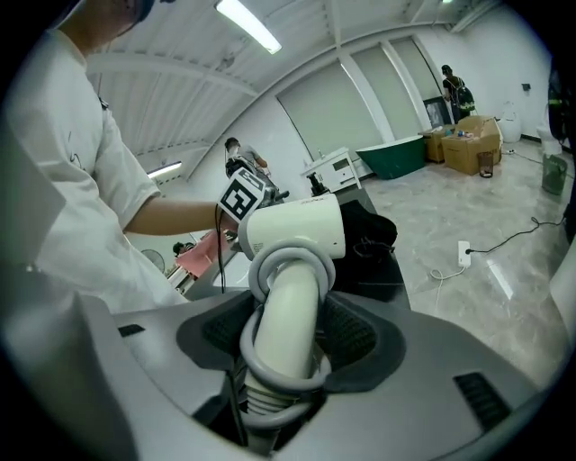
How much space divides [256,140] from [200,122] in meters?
1.401

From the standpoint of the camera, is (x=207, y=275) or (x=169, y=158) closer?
(x=207, y=275)

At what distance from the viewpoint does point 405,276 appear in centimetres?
77.3

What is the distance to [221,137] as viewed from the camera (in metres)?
3.233

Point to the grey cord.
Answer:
[258, 275]

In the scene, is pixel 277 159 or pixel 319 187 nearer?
pixel 319 187

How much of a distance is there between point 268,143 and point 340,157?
1786 millimetres

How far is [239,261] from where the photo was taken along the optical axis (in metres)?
0.601

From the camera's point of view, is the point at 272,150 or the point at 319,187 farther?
the point at 272,150

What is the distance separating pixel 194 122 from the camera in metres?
2.170

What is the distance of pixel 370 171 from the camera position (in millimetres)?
2556

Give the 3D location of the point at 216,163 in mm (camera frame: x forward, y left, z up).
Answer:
(3719, 2242, 1904)

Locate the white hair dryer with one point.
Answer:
(292, 230)

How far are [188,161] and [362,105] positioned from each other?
16.422ft

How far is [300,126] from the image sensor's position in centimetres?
267.0

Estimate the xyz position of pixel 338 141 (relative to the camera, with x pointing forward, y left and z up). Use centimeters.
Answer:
(259.0, -107.2, 179.9)

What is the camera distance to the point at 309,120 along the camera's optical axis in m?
2.539

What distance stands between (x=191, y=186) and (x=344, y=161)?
17.157 feet

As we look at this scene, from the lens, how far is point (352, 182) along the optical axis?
240.3 centimetres
